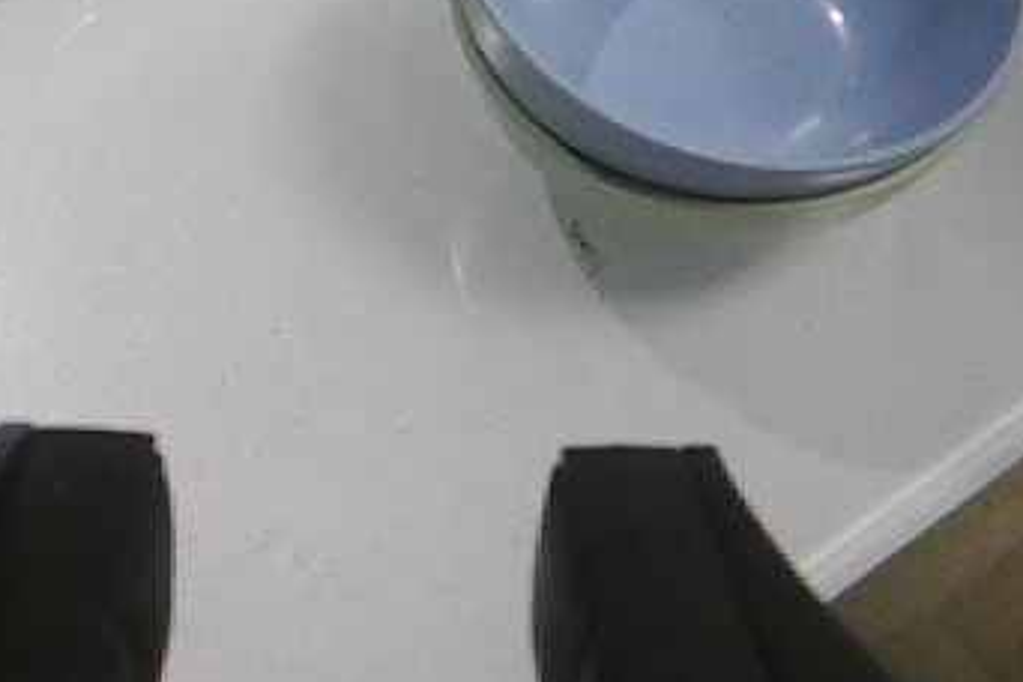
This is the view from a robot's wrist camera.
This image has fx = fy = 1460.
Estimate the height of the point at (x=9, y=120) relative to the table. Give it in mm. About 0 mm
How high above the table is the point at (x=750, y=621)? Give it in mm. About 242 mm
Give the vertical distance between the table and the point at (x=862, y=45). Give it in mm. About 22 mm
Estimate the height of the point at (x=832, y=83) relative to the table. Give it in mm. About 18 mm
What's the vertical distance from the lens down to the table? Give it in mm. About 336 mm
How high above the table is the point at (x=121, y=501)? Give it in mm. About 235 mm
